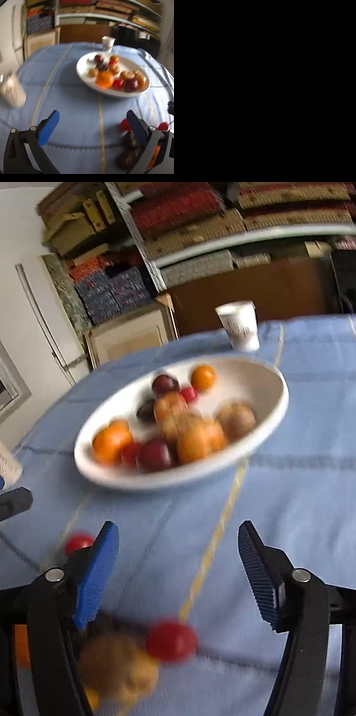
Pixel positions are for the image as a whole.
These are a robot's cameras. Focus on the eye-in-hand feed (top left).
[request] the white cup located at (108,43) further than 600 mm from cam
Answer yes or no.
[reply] no
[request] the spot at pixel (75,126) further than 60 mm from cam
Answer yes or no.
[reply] yes
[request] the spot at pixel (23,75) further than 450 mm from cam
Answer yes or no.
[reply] no
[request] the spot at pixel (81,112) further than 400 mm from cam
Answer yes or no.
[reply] no
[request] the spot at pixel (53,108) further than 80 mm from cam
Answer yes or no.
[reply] yes
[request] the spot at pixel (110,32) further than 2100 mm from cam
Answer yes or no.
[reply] no
